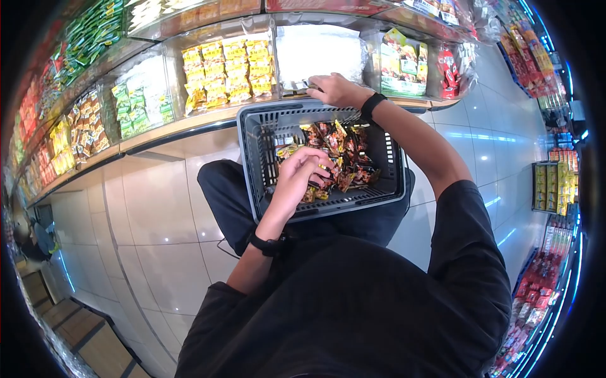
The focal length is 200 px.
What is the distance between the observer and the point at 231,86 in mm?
511

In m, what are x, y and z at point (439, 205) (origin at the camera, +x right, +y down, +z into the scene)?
(0.219, 0.024, 0.238)

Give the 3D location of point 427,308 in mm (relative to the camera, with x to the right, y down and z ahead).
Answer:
(153, 139, 156)

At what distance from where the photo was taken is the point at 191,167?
1026mm

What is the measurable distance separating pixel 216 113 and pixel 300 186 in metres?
0.372

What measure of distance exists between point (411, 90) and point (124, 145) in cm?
106.1

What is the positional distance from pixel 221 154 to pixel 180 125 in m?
0.508

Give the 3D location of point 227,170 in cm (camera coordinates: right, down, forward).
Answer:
(-21.0, -5.7, 55.7)

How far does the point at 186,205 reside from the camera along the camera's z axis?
3.461 feet

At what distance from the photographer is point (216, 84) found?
1.637ft

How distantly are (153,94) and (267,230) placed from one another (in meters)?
0.589

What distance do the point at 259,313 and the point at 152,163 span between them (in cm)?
119.9

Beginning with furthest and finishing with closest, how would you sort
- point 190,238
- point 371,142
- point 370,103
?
point 190,238 → point 371,142 → point 370,103

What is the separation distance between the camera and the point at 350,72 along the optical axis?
0.517 meters

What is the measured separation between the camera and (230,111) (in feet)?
1.698

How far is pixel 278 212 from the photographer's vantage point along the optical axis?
1.115 ft

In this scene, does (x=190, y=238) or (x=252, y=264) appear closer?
(x=252, y=264)

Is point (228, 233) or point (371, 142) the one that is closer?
point (228, 233)

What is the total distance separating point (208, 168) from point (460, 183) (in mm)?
619

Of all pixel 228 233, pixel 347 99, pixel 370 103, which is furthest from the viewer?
pixel 228 233

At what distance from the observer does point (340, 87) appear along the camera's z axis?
0.390 m

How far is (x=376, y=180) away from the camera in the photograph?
0.680 metres
